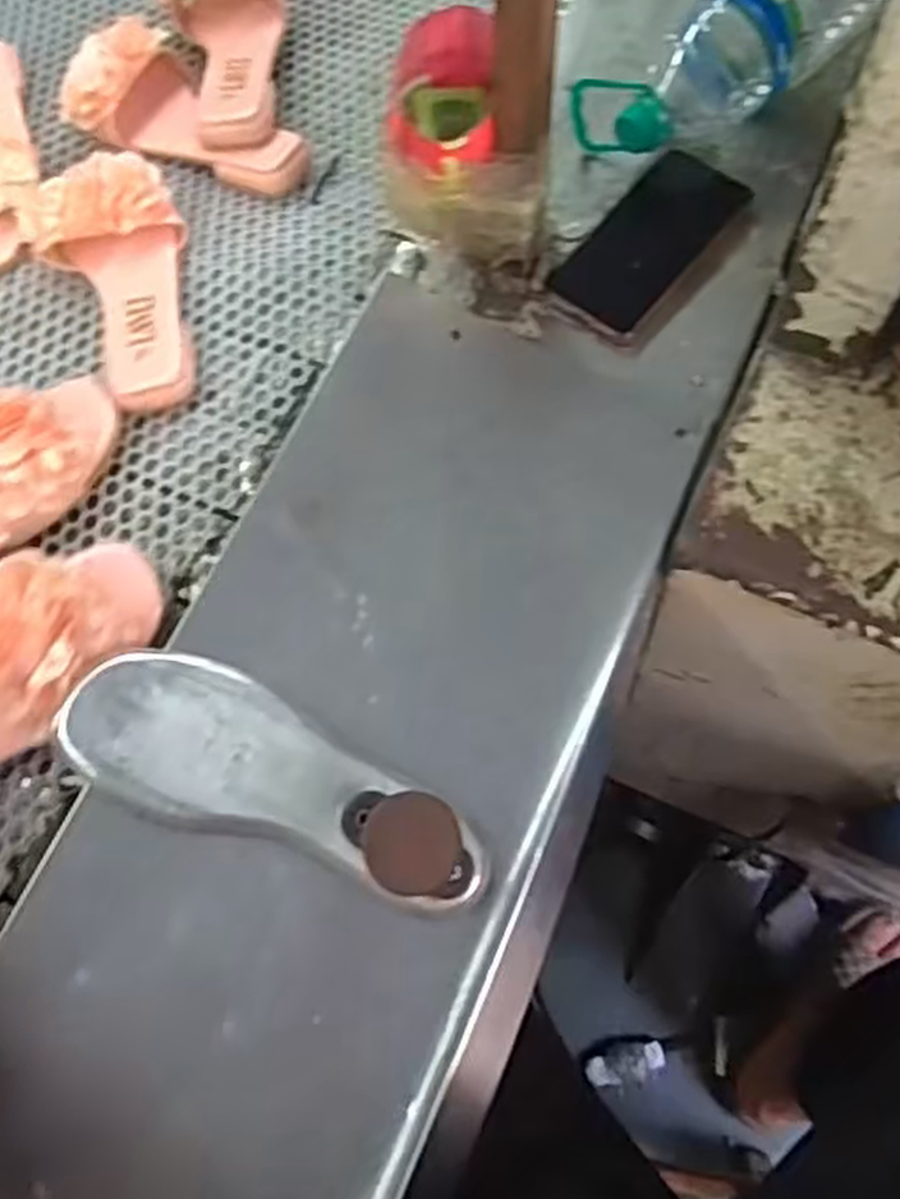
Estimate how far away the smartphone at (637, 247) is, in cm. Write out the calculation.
Edges: (716, 168), (581, 321)
Physical size across the line of sight ≈ 14.9 cm
Size in pixels = √((716 - 581)² + (321 - 168)²) = 204 px
Focal length ≈ 970 px
Distance = focal length · physical size / size in pixels = 970 · 14.9 / 204 = 70.8 cm
